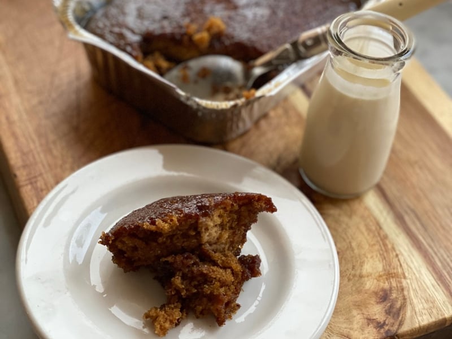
Need depth of the glass bottle lip seen at (372, 21) from the camera. Measure in mm. A rough figure will do.
456 mm.
Which is further off, the spoon bowl seen at (209, 77) or the glass milk bottle seen at (355, 104)?
The spoon bowl.
Okay, the dark brown cake seen at (191, 252) versus the point at (315, 157): which one's closer to the camera?
The dark brown cake seen at (191, 252).
The dark brown cake seen at (191, 252) is how far from the glass milk bottle seen at (355, 104) (mm)? A rough figure will do.
128 mm.
